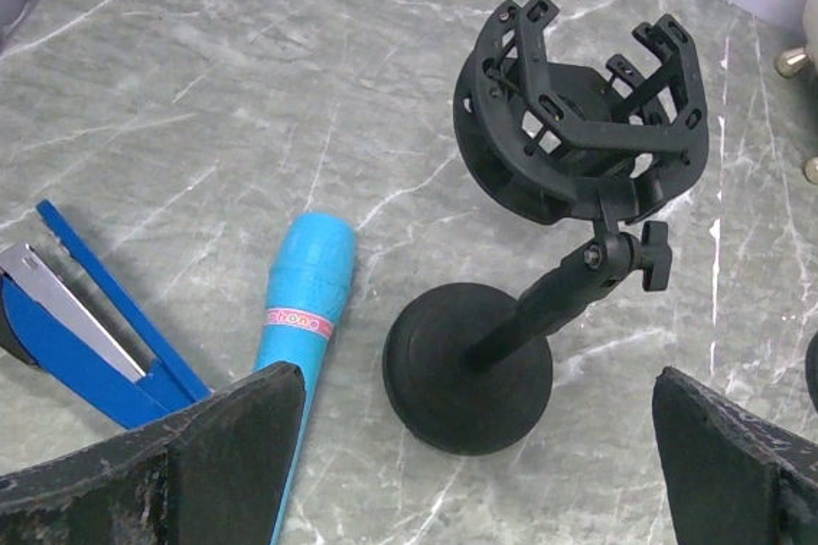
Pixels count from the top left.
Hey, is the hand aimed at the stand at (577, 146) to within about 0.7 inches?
No
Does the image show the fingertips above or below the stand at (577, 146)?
Below
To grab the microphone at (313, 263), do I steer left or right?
Left
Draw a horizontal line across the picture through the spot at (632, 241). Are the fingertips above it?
No
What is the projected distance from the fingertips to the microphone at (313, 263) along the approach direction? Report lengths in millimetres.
About 152 millimetres
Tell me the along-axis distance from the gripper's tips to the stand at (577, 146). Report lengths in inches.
About 4.0 inches
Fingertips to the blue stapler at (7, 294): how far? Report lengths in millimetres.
About 279 millimetres
